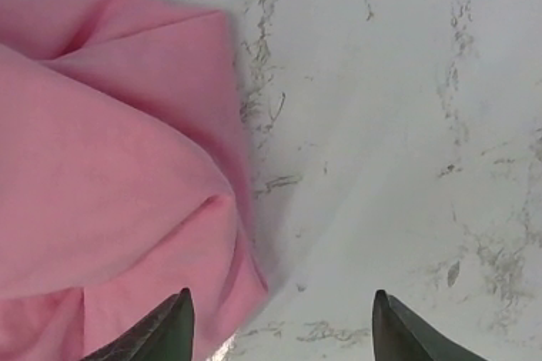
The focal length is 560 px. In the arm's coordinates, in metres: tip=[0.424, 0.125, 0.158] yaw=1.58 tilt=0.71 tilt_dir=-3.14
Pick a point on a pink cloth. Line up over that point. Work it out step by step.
Pink cloth: pixel (20, 173)
Going straight down, the gripper lands at: (283, 226)
Error right in the image: about -0.112 m
Error up in the image: about 0.032 m
Image right, in the arm's axes = (cos(yaw), sin(yaw)) = (cos(1.58), sin(1.58)) = (-0.009, 1.000)
Image up, in the arm's axes = (-sin(yaw), cos(yaw)) = (-1.000, -0.009)
Move = error right * image right + error up * image up = -0.112 * (-0.009, 1.000) + 0.032 * (-1.000, -0.009) = (-0.031, -0.112) m
Target = tip + move = (0.424, 0.125) + (-0.031, -0.112) = (0.393, 0.013) m
Length of the move = sqrt((-0.031)^2 + (-0.112)^2) = 0.116 m
Lined up to begin with (within 0.02 m)? 0.116 >= 0.02, so no
